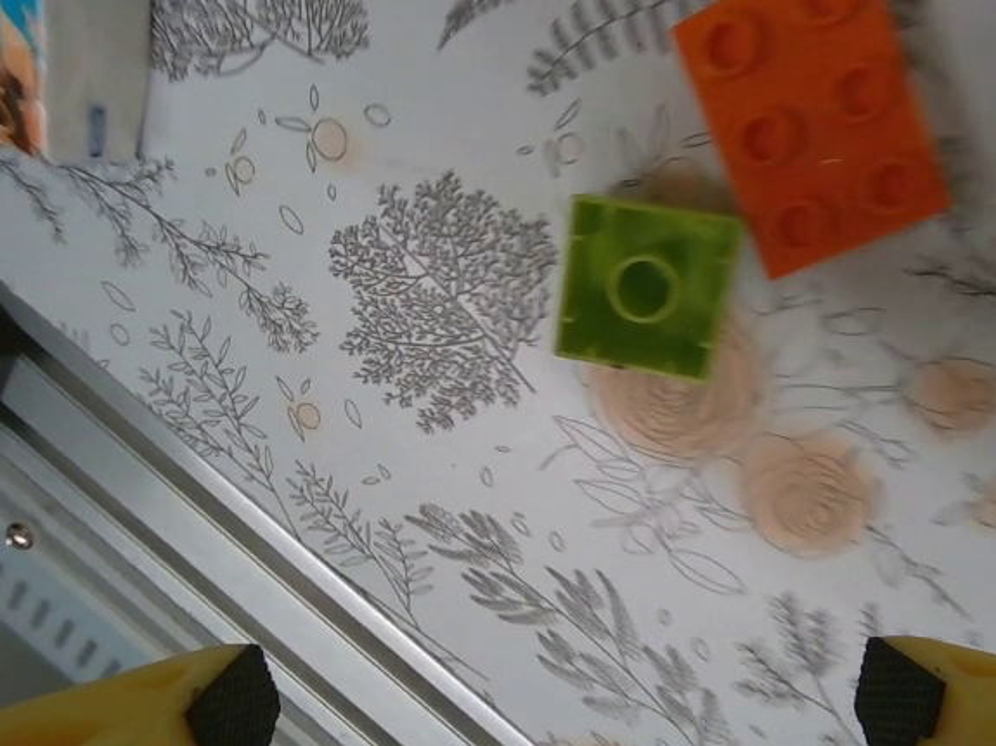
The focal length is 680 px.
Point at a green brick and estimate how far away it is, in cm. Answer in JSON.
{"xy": [645, 286], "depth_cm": 13.0}
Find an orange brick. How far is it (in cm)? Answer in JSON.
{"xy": [813, 122], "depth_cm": 11.3}
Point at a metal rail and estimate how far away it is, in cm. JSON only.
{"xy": [262, 591], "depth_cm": 21.3}
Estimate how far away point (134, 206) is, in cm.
17.7
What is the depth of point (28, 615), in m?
0.249
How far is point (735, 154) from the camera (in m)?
0.117
